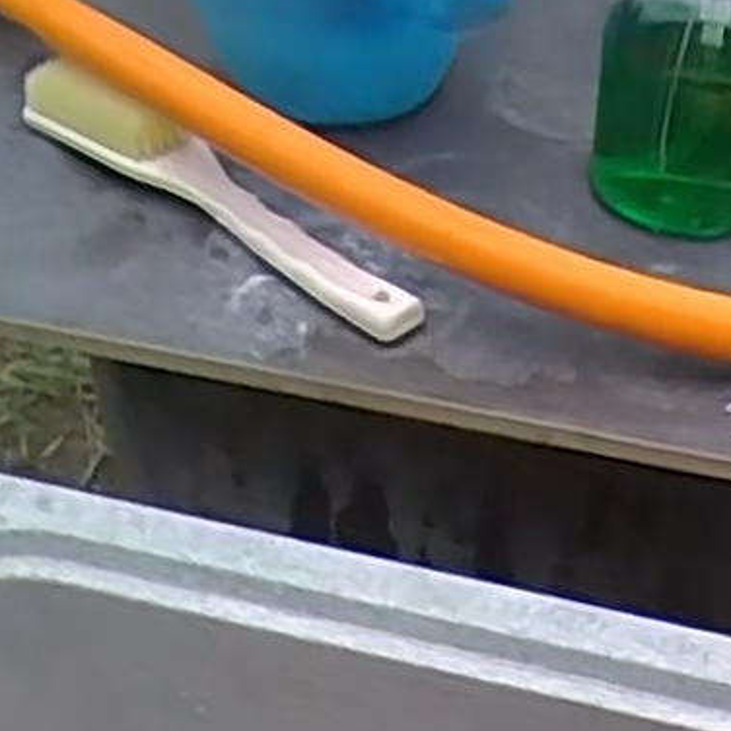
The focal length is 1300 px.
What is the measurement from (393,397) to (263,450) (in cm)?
13.6

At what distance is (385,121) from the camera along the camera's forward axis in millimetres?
627

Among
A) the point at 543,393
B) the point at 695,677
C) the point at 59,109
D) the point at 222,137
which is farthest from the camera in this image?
the point at 59,109

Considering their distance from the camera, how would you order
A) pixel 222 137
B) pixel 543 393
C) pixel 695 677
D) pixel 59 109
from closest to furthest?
1. pixel 695 677
2. pixel 543 393
3. pixel 222 137
4. pixel 59 109

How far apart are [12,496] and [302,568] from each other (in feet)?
0.374

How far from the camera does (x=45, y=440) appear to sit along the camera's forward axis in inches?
42.73

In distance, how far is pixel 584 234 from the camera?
561 mm

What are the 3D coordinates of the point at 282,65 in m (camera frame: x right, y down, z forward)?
(-0.035, -0.133, 0.614)

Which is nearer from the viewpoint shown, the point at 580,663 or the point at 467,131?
the point at 580,663

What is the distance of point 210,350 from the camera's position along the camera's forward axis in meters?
0.503

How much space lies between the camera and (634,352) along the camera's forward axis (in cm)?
48.2

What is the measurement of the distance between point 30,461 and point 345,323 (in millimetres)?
645

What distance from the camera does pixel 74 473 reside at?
3.610ft

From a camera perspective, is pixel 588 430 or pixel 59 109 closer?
pixel 588 430

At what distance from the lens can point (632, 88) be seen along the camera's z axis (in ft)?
1.806

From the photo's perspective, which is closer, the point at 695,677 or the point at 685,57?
the point at 695,677

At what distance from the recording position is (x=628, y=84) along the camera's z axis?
55.2 cm

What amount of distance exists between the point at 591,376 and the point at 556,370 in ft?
0.044

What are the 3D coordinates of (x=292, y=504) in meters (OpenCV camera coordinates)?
(-0.034, 0.065, 0.610)

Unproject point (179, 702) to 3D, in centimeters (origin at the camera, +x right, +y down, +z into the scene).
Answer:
(-7.1, 12.9, 50.1)

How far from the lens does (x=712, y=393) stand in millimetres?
476

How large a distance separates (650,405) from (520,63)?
25.4 cm

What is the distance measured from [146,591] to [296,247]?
0.148 meters
